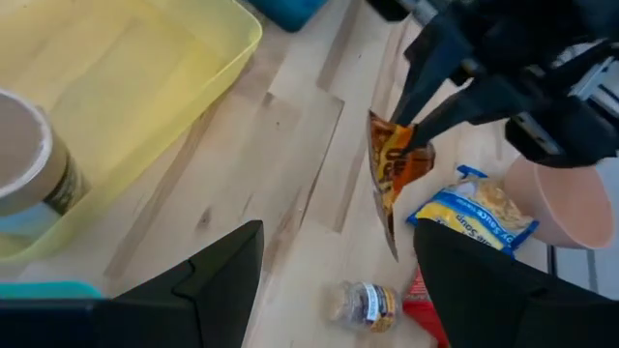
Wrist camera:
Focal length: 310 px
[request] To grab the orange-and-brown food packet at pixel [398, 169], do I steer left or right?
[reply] My answer: right.
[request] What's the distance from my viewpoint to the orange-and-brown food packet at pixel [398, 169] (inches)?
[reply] Close to 7.8 inches.
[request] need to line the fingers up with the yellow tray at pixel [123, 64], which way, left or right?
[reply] The yellow tray at pixel [123, 64]? left.
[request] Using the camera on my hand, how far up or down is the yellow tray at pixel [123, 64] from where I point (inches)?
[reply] 2.2 inches up in the wrist view.
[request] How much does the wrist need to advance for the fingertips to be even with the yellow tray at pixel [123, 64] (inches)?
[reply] Approx. 8.1 inches.
